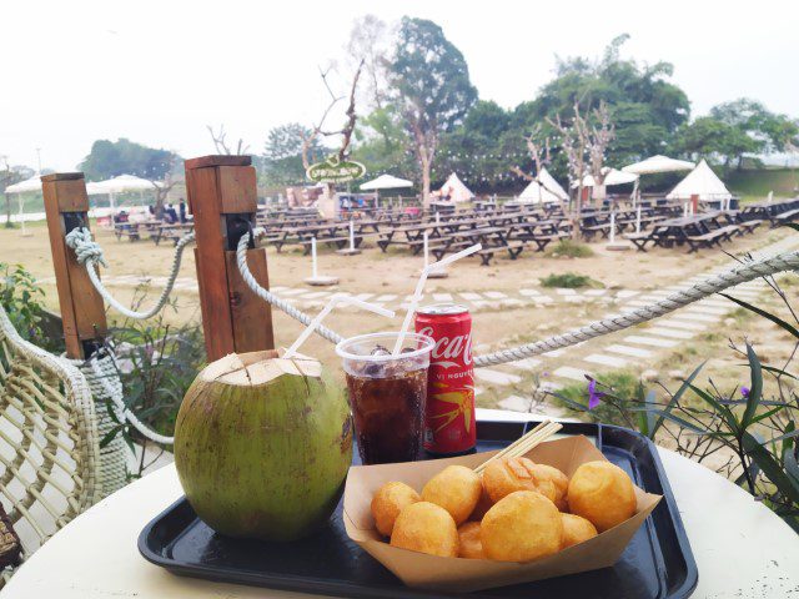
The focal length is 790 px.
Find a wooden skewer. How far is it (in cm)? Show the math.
Position in the image: (524, 443)
Edge pixels: (475, 471), (559, 423)
Apparent size = √((559 − 475)² + (471 − 423)²) = 97 px
True size ≈ 8.5 cm
Distance from the camera = focal length × true size ÷ apparent size = 790 × 8.5 ÷ 97 = 69.2 cm
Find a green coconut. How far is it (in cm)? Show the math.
Position in the image: (262, 444)
Edge pixels: (262, 352), (265, 539)
Apparent size = √((265 − 262)² + (539 − 352)²) = 187 px
True size ≈ 14.6 cm
Distance from the camera = focal length × true size ÷ apparent size = 790 × 14.6 ÷ 187 = 61.7 cm
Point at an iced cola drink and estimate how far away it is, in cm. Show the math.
Position in the image: (387, 394)
Edge pixels: (383, 333), (391, 461)
Apparent size = √((391 − 383)² + (461 − 333)²) = 128 px
True size ≈ 11.6 cm
Distance from the camera = focal length × true size ÷ apparent size = 790 × 11.6 ÷ 128 = 71.6 cm
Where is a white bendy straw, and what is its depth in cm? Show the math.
Position in the image: (422, 287)
Edge pixels: (391, 353), (476, 243)
Apparent size = √((476 − 391)² + (353 − 243)²) = 139 px
True size ≈ 12.5 cm
Distance from the camera = focal length × true size ÷ apparent size = 790 × 12.5 ÷ 139 = 71.0 cm
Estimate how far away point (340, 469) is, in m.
0.641
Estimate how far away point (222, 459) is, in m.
0.603
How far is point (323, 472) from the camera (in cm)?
62.4
